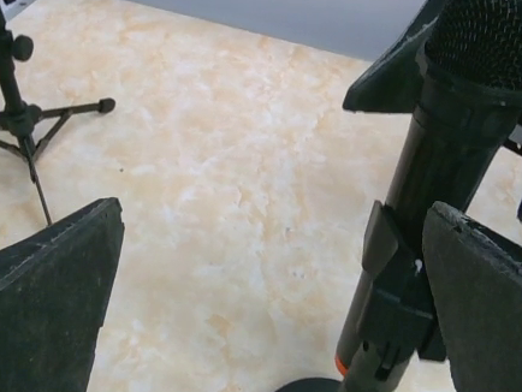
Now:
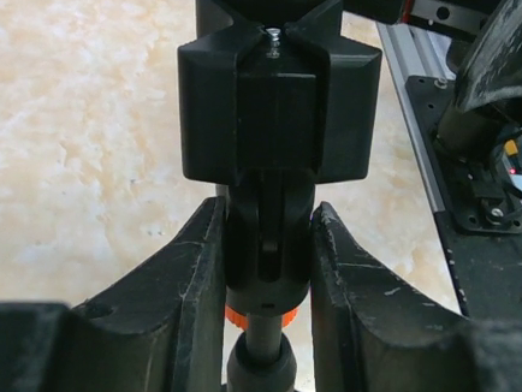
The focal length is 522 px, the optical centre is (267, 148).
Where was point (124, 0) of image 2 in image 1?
[305, 72]
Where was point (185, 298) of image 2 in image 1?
on the gripper
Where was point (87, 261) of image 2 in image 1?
[243, 285]
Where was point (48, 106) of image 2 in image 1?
[233, 155]
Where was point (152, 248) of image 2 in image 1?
[294, 287]
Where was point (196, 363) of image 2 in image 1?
on the gripper
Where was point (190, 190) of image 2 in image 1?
[333, 248]
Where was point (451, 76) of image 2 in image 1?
out of view
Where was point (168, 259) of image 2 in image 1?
on the gripper
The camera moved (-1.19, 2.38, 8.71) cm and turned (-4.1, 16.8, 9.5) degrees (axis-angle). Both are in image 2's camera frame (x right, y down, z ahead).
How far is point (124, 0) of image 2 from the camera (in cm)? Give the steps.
Match in image 1: (305, 72)
Lens distortion: small
Corrected for the turn = (305, 72) rotated by (4.1, -16.8, -9.5) degrees = (133, 38)
Disparity in y = 38 - 0 = 38 px
Pixels from centre = 38 - 148 = -110 px
Depth = (focal length × move down - pixels from centre × move ahead) / disparity = (522 × 2.38 - (-110) × 8.71) / 38 = (1242.36 - (-958.1)) / 38 = 2200.46 / 38 = 57.9 cm
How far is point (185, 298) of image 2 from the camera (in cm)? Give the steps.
Match in image 1: it moves with the camera, so can't triangulate
Depth by eye ≈ 8.1 cm
